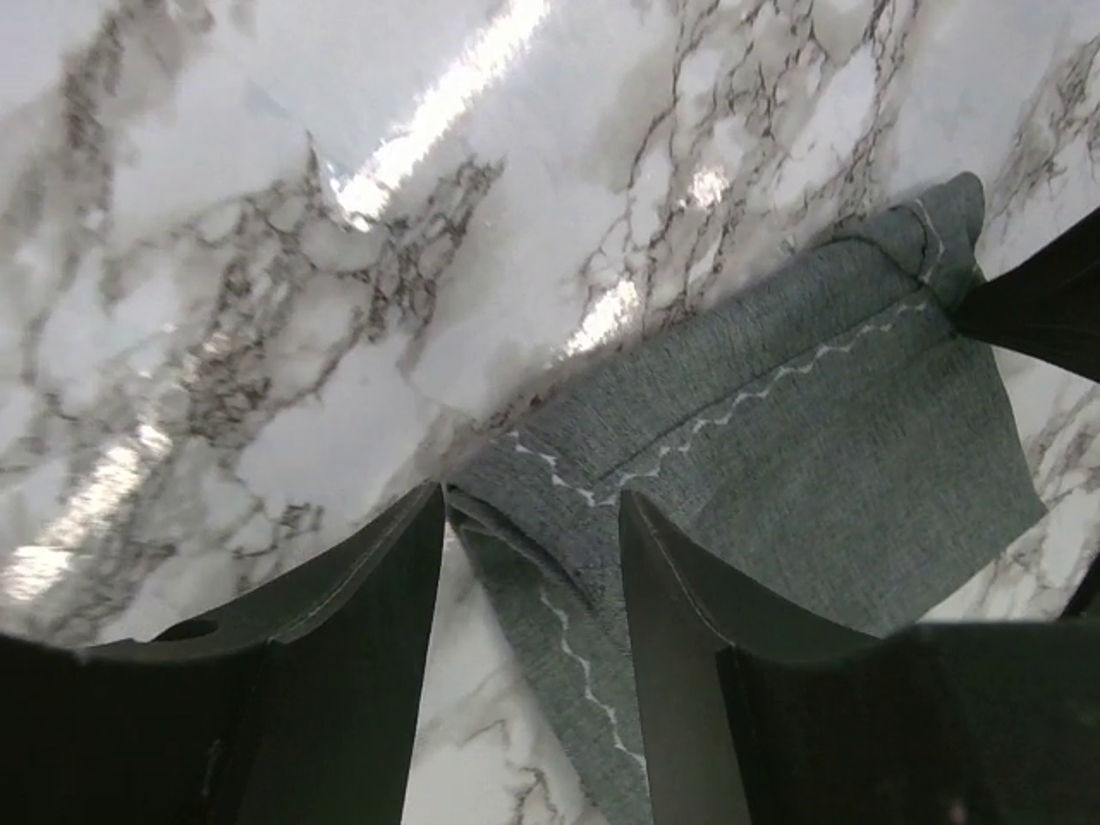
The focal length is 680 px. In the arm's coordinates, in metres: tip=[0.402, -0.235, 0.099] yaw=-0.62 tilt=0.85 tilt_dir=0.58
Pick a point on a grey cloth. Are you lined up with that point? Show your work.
Grey cloth: pixel (815, 425)
Spot straight below the gripper: (447, 456)
Gap right in the image ≈ 0.146 m
Gap up in the image ≈ 0.004 m
Image right, in the arm's axes = (cos(yaw), sin(yaw)) = (cos(-0.62), sin(-0.62)) = (0.814, -0.581)
Image up, in the arm's axes = (-sin(yaw), cos(yaw)) = (0.581, 0.814)
Move = gap right · image right + gap up · image up = 0.146 · (0.814, -0.581) + 0.004 · (0.581, 0.814) = (0.121, -0.082) m
Target = tip + move = (0.402, -0.235) + (0.121, -0.082) = (0.523, -0.317) m
Length of the move = √(0.121² + (-0.082)²) = 0.146 m
Lined up (within 0.02 m)? 0.146 ≥ 0.02, so no
